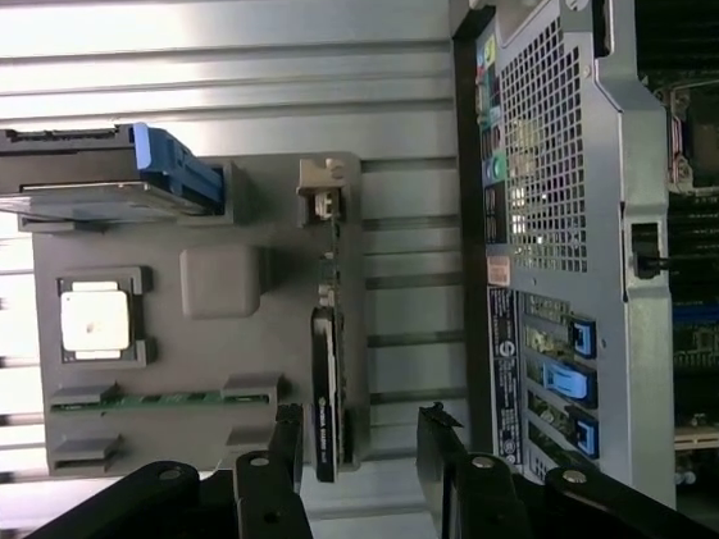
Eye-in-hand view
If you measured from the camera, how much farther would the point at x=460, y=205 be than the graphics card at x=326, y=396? ~6.5 centimetres
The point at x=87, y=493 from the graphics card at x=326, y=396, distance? ~20.4 centimetres
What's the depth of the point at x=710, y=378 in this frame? ~34.3 centimetres
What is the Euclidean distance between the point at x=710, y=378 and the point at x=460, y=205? ~20.5 centimetres
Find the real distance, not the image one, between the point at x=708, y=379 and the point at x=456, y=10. ~29.4 centimetres
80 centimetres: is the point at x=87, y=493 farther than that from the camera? no
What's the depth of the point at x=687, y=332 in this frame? ~34.2 centimetres
